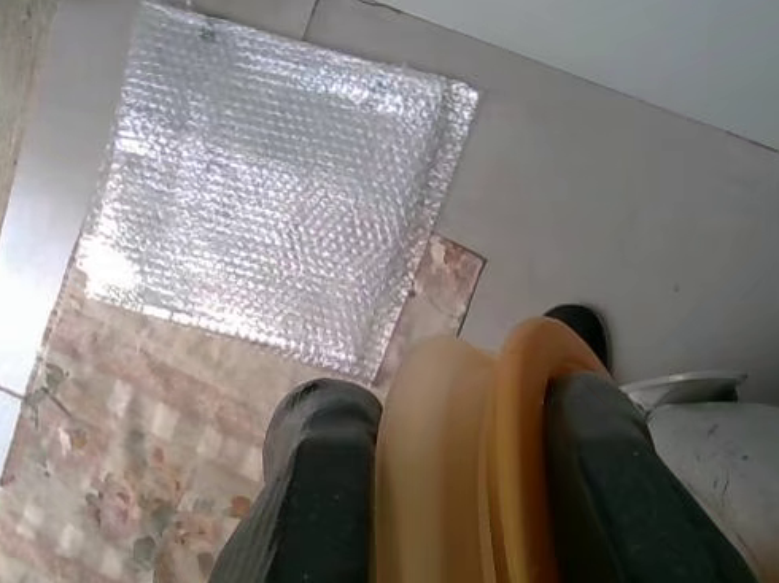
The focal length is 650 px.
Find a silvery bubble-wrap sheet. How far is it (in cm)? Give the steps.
Location: (277, 177)
Edge pixels: (113, 141), (429, 236)
Span in the image = √((429 - 113)² + (236 - 141)²) = 330 px
Actual span ≈ 32.2 cm
Distance from the camera = focal length · actual span / span in the image = 650 · 32.2 / 330 = 63.4 cm
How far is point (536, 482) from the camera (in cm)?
7.3
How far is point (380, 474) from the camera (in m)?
0.077
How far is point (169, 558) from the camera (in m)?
0.712
